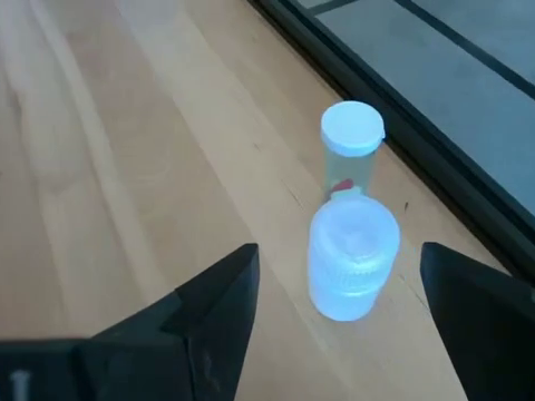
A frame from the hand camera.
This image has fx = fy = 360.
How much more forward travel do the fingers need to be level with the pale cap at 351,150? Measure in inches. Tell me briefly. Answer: 2.0 inches or so.
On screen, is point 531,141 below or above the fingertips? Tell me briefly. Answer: In the image, point 531,141 is above the fingertips.
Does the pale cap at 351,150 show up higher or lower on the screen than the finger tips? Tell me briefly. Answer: The pale cap at 351,150 is higher in the camera image.
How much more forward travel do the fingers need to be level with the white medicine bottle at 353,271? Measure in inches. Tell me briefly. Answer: 0.4 inches or so.
